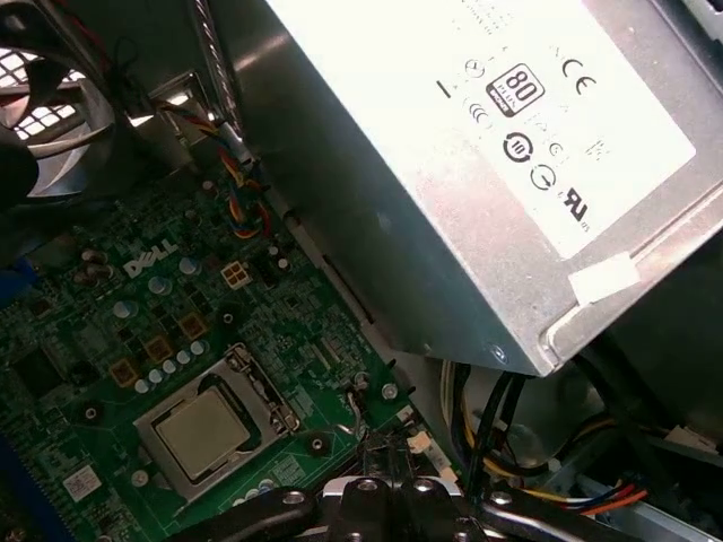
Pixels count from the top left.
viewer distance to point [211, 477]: 207 mm.
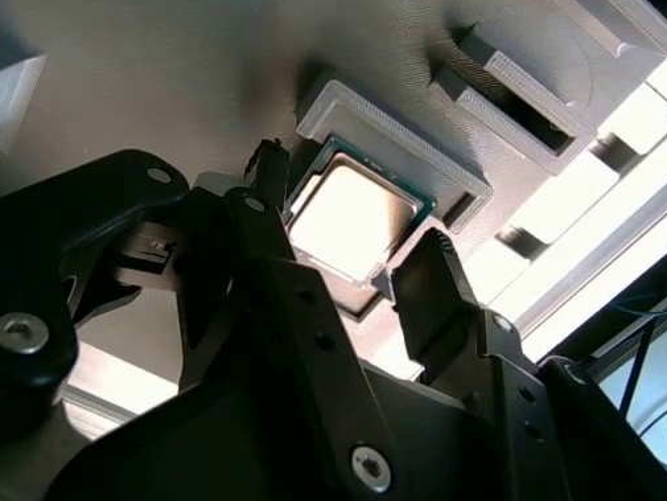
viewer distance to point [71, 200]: 89 mm.
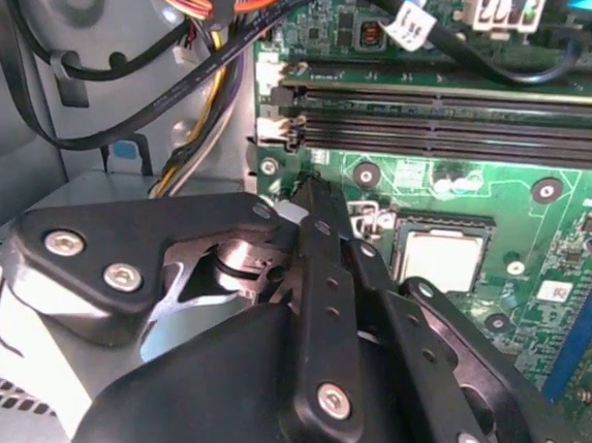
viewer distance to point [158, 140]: 202 mm.
